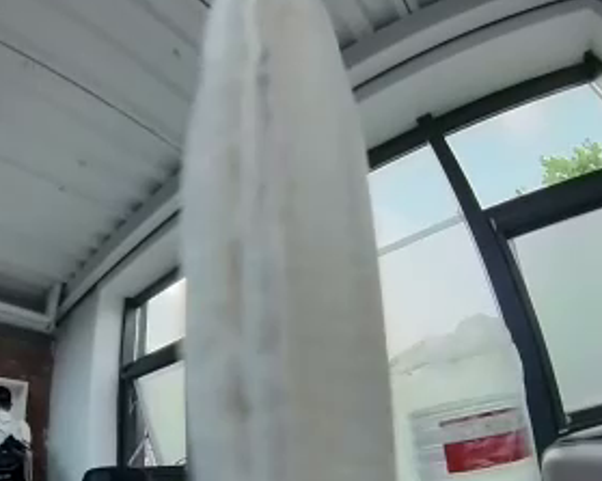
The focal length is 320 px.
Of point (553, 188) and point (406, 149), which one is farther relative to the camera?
point (406, 149)

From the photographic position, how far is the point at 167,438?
184.1cm

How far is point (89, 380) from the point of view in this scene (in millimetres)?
2040

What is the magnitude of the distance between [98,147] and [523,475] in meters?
2.336

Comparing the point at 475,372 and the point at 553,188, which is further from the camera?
the point at 553,188

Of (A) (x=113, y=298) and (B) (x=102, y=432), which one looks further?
(A) (x=113, y=298)

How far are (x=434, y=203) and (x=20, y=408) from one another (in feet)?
11.597

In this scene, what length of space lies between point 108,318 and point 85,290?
0.409 m

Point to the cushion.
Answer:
(285, 378)

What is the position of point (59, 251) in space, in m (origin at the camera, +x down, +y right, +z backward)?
(-0.029, -2.039, -2.428)

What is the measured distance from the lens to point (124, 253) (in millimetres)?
2313

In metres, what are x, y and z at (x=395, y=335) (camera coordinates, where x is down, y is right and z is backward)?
(0.385, 0.408, -1.318)

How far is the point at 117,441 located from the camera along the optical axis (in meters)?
1.925

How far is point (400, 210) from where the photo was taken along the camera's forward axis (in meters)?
1.595

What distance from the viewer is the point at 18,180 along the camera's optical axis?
180.1 centimetres

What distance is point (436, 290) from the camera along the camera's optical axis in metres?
1.313

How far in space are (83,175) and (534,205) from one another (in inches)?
95.11

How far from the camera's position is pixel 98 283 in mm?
2537
